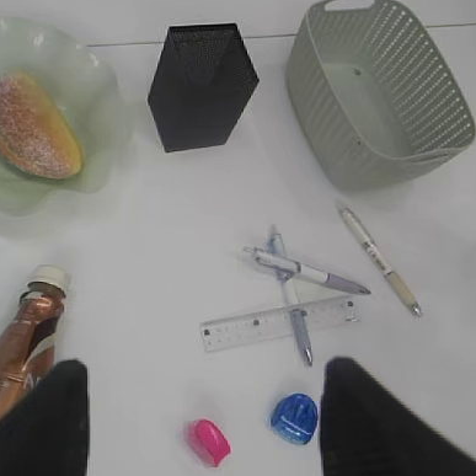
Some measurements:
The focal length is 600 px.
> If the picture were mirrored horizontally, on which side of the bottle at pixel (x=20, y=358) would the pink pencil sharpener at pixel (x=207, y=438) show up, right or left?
left
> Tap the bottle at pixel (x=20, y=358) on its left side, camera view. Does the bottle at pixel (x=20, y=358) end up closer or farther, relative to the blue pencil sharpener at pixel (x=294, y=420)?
closer
